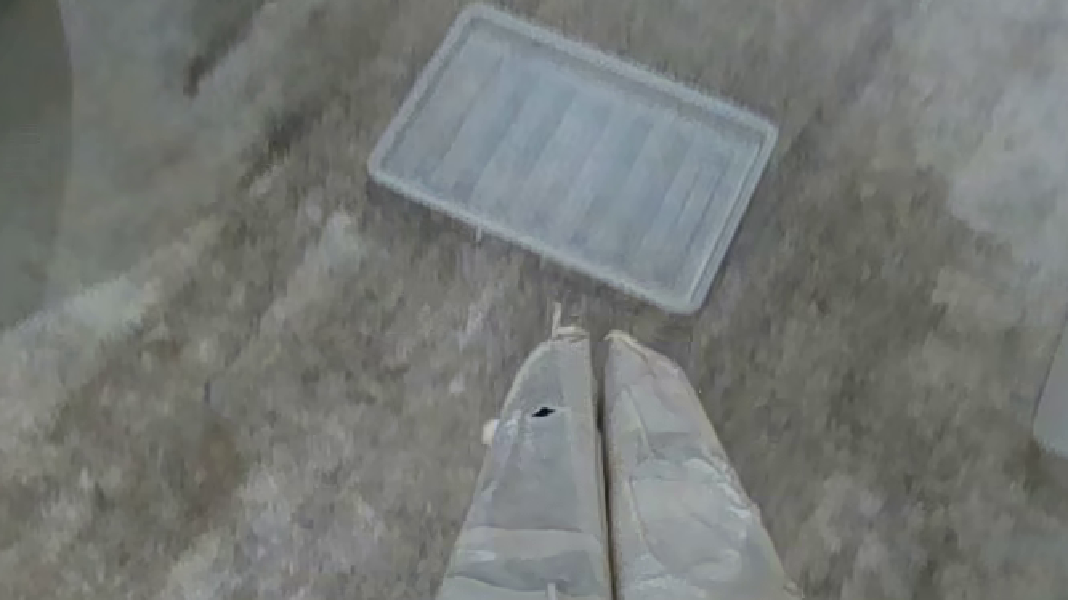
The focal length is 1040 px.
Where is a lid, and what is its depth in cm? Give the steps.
Location: (576, 156)
Edge pixels: (414, 85), (738, 224)
Size in pixels = sqrt((738 - 414)**2 + (224 - 85)**2) = 353 px
Real size ~ 27.3 cm
Distance from the camera = focal length * real size / size in pixels = 1040 * 27.3 / 353 = 80.4 cm
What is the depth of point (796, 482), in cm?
71.2
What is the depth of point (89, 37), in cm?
82.3
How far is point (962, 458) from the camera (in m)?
0.722
